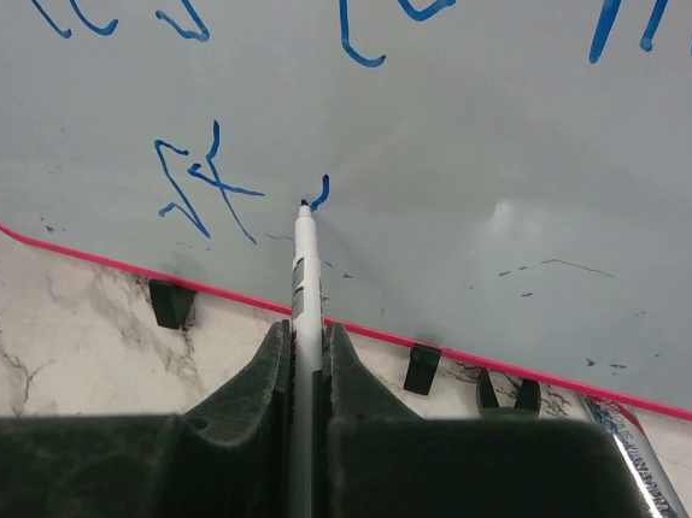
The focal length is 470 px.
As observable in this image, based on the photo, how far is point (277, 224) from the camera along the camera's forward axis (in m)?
0.203

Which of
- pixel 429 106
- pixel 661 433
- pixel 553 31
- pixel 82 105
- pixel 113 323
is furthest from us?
pixel 113 323

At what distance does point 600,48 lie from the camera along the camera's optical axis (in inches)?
4.73

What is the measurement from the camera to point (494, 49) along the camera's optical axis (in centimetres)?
12.8

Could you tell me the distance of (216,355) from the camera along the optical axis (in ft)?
0.863

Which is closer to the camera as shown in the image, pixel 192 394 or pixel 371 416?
pixel 371 416

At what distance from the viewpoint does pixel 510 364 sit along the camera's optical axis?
216 millimetres

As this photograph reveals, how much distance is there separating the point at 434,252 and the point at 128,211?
5.94 inches

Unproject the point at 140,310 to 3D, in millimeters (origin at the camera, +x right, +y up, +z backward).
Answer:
(-124, -31, -280)

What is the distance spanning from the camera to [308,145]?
16.9 centimetres

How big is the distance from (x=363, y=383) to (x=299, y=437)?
2.1cm

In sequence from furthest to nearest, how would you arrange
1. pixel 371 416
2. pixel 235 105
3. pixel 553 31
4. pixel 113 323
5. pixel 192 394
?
pixel 113 323, pixel 192 394, pixel 235 105, pixel 553 31, pixel 371 416

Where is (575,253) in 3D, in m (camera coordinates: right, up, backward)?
(0.079, 0.002, -0.164)

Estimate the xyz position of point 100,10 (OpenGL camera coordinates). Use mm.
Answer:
(-83, 84, -159)

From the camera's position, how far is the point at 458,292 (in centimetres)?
19.5

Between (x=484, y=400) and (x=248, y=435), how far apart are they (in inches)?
7.02

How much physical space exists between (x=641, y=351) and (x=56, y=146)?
26.7cm

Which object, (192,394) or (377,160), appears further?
(192,394)

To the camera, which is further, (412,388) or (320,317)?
(412,388)

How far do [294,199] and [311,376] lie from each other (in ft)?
0.295

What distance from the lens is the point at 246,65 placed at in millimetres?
156

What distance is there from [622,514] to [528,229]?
0.143 metres

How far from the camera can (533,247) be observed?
16.8 centimetres
